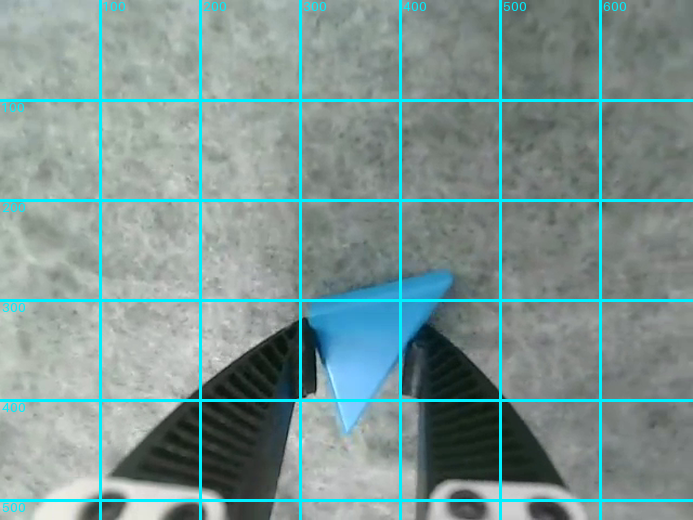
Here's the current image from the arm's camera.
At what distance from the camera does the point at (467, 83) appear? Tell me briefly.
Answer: It's roughly 102 millimeters from the lens.
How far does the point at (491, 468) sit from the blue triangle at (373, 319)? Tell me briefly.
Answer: My estimate is 43 millimeters.
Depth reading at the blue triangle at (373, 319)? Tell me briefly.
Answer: Looks like 116 millimeters.
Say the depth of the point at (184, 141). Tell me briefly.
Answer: Approximately 111 millimeters.
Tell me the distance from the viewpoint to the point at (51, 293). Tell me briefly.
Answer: 130 millimeters from the camera.
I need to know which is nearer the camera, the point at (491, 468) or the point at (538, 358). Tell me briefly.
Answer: Closer: the point at (491, 468)
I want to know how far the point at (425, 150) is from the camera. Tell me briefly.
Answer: Maybe 107 millimeters.
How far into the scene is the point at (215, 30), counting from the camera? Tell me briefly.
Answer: 104 millimeters, roughly.
